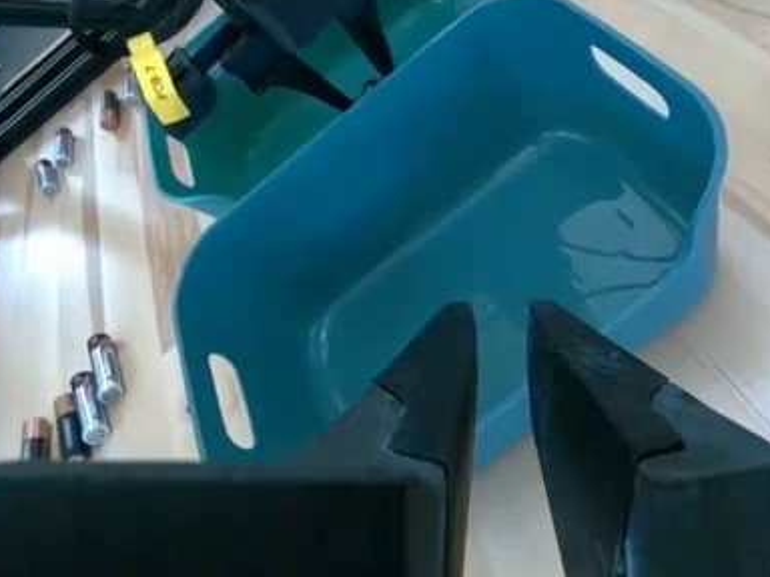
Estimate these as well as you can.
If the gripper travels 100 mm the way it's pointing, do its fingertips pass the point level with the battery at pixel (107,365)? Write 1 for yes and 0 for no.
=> 0
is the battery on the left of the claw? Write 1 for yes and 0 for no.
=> 1
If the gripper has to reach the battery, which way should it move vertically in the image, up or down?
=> Down
